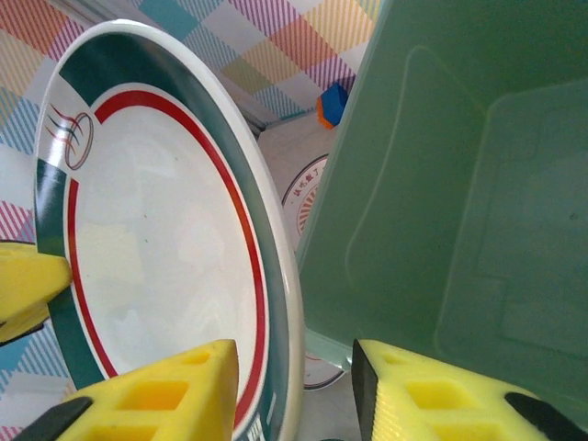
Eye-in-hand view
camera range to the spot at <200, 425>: 2.3 in
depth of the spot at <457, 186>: 15.3 in
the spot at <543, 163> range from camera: 14.1 in
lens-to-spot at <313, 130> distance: 27.5 in
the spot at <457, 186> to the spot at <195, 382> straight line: 15.1 in
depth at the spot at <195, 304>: 5.9 in
